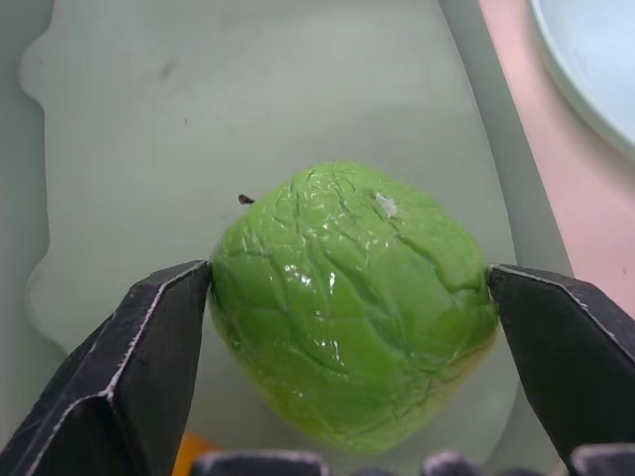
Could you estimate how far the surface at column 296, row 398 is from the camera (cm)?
Roughly 8.4 centimetres.
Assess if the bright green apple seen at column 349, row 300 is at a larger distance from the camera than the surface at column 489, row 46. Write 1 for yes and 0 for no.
0
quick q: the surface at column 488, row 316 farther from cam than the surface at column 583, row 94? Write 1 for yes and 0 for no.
0
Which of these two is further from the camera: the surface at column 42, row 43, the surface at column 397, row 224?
It would be the surface at column 42, row 43.
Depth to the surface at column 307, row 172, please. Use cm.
10.0 centimetres, roughly.
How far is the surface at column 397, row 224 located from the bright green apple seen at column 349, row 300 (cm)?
approx 2.0 centimetres
